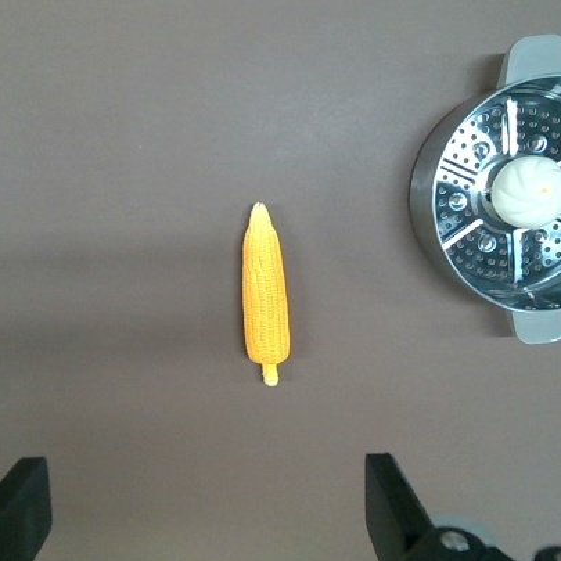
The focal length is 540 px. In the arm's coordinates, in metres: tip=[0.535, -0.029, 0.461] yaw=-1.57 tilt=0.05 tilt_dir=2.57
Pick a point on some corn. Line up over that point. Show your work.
Corn: pixel (263, 292)
Spot straight below the gripper: (242, 258)
Error right in the picture ≈ 0.023 m
Error up in the picture ≈ -0.036 m
Picture right, in the arm's axes = (cos(yaw), sin(yaw)) = (cos(-1.57), sin(-1.57)) = (0.001, -1.000)
Picture up, in the arm's axes = (-sin(yaw), cos(yaw)) = (1.000, 0.001)
Move = error right × picture right + error up × picture up = 0.023 × (0.001, -1.000) + (-0.036) × (1.000, 0.001) = (-0.036, -0.023) m
Goal = tip + move = (0.535, -0.029) + (-0.036, -0.023) = (0.499, -0.052) m
Length of the move = √((-0.036)² + (-0.023)²) = 0.043 m
Lined up to begin with (within 0.02 m)? 0.043 ≥ 0.02, so no
